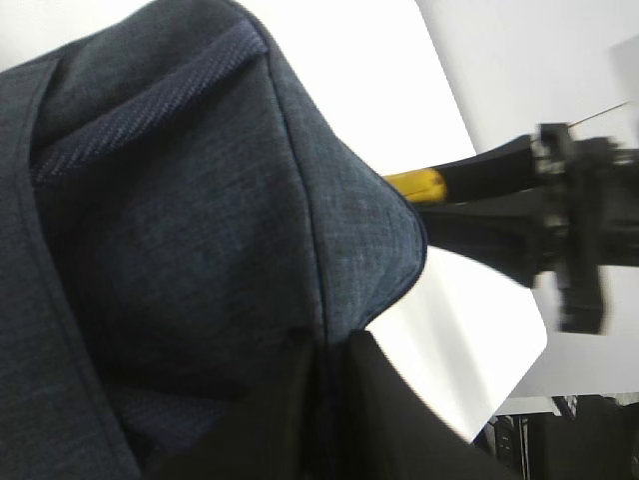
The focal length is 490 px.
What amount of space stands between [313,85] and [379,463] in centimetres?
49.7

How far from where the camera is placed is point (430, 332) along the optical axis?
551 millimetres

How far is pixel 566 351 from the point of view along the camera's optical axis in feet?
2.802

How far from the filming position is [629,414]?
1402 millimetres

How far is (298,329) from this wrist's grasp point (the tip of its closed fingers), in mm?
19

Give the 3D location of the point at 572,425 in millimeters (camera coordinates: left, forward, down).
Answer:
(-674, 1322, 538)

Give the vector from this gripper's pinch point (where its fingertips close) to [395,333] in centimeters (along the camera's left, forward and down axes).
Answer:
(-7.6, 38.6, 8.2)

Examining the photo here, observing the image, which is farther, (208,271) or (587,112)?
(587,112)

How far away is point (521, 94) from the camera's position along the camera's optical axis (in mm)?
754

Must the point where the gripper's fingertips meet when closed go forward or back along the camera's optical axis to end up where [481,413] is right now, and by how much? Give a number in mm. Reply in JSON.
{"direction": "forward", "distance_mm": 452}

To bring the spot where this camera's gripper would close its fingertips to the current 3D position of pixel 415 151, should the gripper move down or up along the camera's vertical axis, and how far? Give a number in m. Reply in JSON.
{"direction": "up", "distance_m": 0.127}

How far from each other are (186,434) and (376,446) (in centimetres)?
5.4

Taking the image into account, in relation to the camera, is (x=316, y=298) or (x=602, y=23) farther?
(x=602, y=23)

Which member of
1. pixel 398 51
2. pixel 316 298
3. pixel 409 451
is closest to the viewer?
pixel 409 451

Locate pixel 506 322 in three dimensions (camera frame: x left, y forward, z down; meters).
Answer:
(-0.259, 0.686, 0.137)

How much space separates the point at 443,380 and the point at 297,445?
19.98 inches

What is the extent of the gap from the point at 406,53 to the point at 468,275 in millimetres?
331

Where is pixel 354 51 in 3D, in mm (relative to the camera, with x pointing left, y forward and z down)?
(-44, 619, -216)

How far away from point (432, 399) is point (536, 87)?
0.491 metres

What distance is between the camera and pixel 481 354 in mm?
612

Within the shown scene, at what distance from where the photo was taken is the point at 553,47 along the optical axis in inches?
27.96

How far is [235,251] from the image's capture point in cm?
11.1

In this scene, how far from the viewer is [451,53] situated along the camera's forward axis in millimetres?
800

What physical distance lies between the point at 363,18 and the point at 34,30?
0.437 meters

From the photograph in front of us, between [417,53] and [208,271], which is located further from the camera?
[417,53]

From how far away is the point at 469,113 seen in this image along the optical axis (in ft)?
2.649

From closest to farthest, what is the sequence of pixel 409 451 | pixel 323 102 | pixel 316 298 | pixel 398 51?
1. pixel 409 451
2. pixel 316 298
3. pixel 323 102
4. pixel 398 51
